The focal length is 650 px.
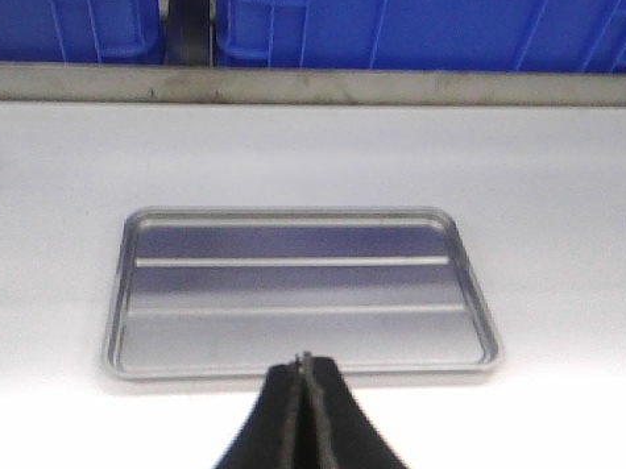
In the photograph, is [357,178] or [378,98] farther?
[378,98]

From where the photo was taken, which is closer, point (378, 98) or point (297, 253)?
point (297, 253)

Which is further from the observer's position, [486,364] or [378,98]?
[378,98]

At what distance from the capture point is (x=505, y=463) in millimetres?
352

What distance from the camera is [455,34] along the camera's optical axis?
22.59 inches

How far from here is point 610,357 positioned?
1.349ft

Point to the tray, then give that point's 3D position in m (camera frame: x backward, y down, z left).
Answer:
[295, 289], at (-0.425, 0.036, 0.011)

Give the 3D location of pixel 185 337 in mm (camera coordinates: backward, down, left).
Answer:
(-388, 62, 77)

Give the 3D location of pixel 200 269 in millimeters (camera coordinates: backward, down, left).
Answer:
(-430, 23, 75)

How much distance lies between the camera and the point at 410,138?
570 mm

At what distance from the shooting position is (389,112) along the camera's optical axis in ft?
1.965

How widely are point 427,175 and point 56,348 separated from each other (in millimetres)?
310

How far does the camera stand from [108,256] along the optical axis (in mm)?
435

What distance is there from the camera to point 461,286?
0.440 meters

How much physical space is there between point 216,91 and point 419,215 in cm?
22.4

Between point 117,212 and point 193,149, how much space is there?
0.094 meters

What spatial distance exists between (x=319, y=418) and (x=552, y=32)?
1.861ft

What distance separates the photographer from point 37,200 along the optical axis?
46.8cm
